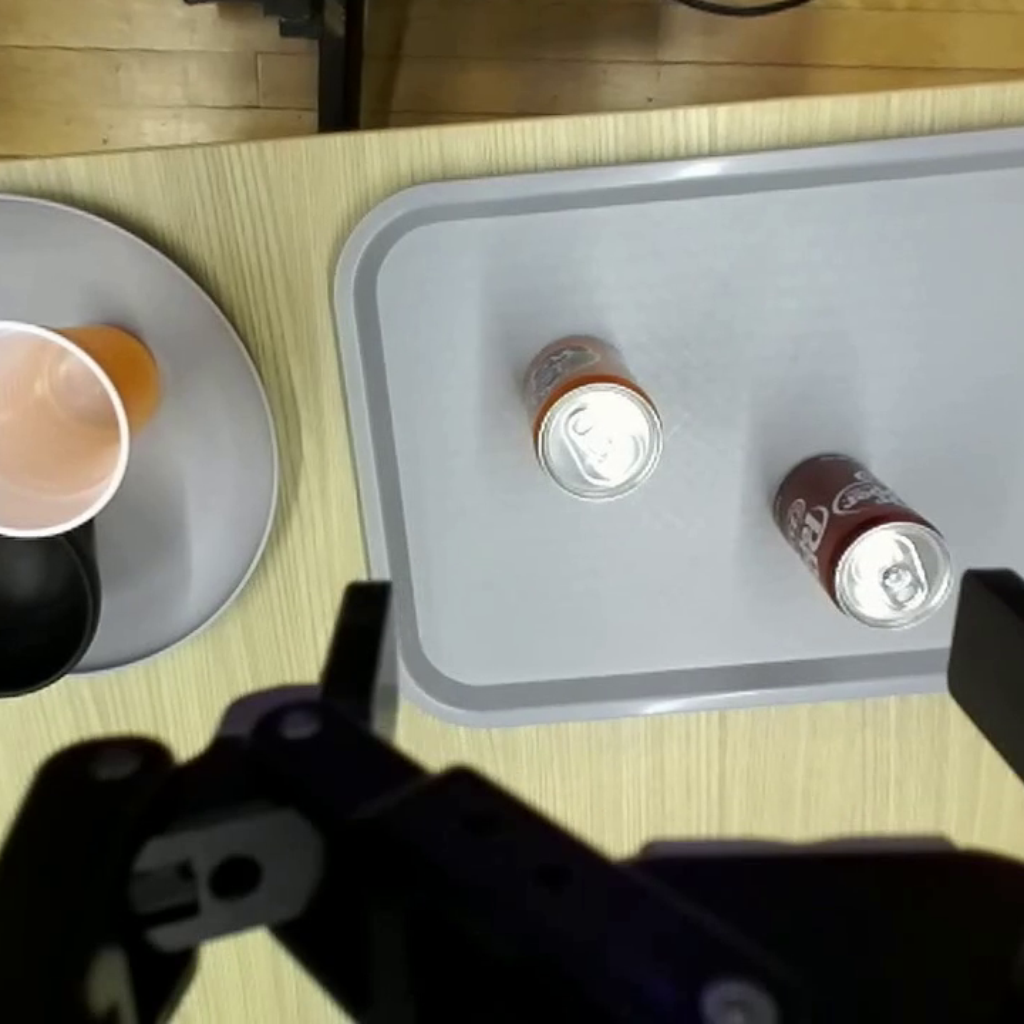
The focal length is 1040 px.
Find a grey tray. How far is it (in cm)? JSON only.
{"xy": [878, 300], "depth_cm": 53.5}
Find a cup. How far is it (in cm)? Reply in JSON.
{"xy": [32, 400], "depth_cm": 51.3}
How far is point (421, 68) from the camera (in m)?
1.299
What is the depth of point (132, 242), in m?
0.522
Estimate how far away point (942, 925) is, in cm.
8.9
